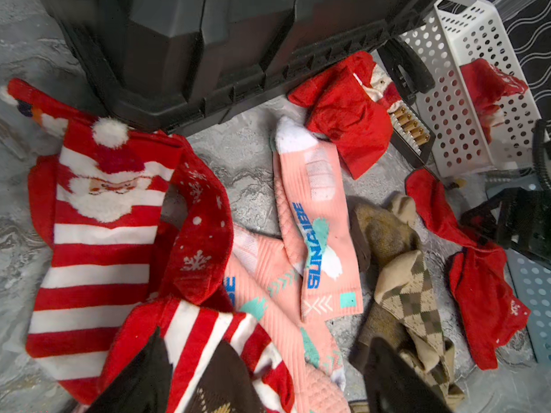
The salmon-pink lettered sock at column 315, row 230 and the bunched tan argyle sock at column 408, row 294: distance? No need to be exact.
around 15 cm
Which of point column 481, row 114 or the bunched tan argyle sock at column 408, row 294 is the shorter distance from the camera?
the bunched tan argyle sock at column 408, row 294
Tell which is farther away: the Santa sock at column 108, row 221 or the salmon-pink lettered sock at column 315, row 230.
the salmon-pink lettered sock
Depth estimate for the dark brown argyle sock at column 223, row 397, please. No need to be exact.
around 22 cm
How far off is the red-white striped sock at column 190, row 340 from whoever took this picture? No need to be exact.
around 20 cm
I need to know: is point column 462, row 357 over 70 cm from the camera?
no
